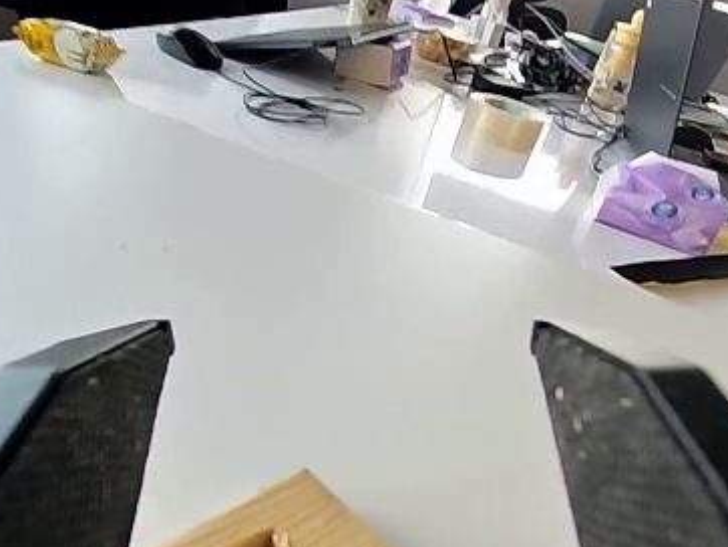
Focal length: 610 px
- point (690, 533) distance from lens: 2.3 in
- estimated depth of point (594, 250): 22.4 in
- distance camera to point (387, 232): 19.8 in
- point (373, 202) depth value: 21.6 in
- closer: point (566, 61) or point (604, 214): point (604, 214)
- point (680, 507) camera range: 2.4 in
